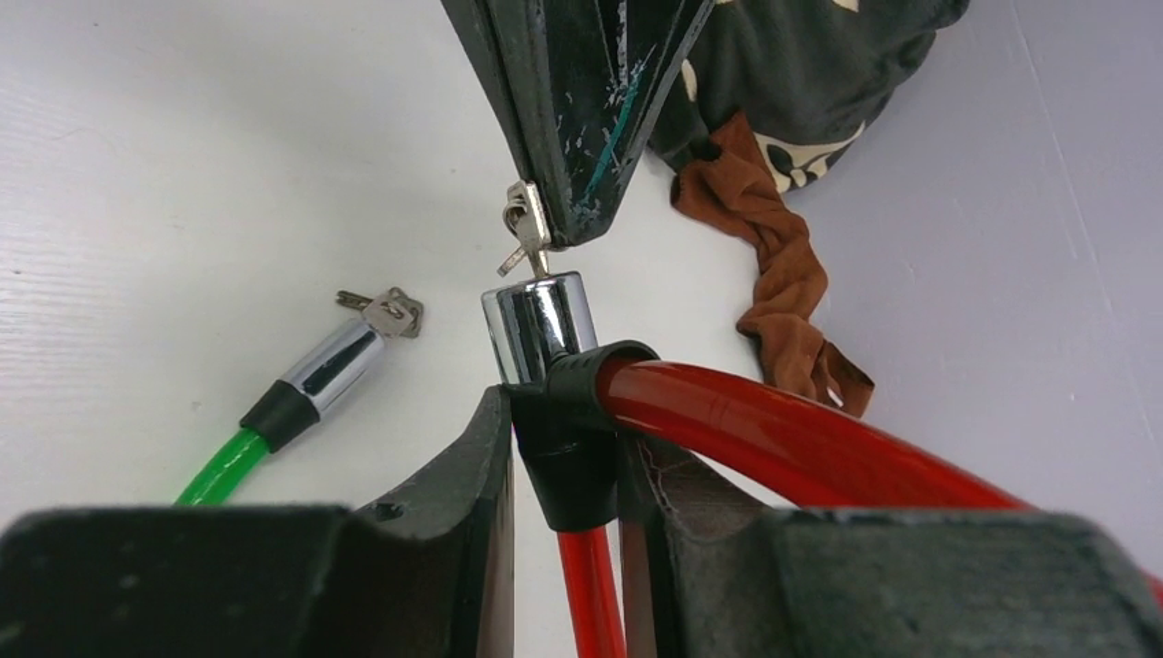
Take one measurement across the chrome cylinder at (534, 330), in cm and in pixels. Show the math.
Real span ≈ 2.4 cm
Opposite edges: (493, 342), (590, 316)
Span in pixels = sqrt((590 - 493)^2 + (342 - 316)^2) = 100 px
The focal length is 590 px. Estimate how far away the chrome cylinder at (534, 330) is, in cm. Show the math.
Distance from the camera = focal length * real span / span in pixels = 590 * 2.4 / 100 = 14.2 cm
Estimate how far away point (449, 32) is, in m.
0.339
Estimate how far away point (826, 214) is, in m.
0.642
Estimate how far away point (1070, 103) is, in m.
0.499
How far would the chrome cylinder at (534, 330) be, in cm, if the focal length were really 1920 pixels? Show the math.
Distance from the camera = focal length * real span / span in pixels = 1920 * 2.4 / 100 = 46.1 cm
